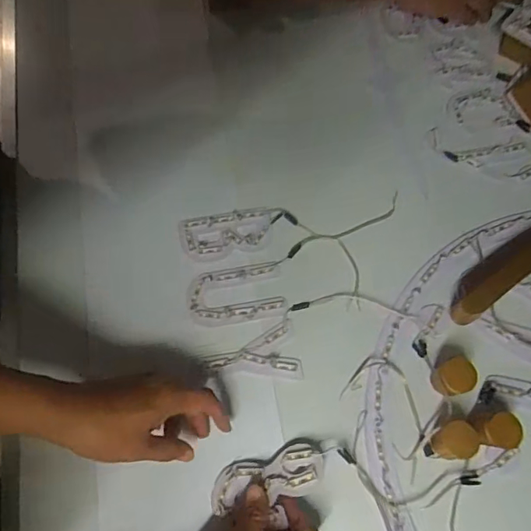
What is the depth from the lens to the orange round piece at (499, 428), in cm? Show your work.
Opposite edges: (473, 427), (522, 427)
True span parallel to the image plane ≈ 4.8 cm
Span in the image = 522 - 473 = 49 px
Focal length ≈ 500 px
Distance from the camera = focal length · true span / span in the image = 500 · 4.8 / 49 = 49.0 cm
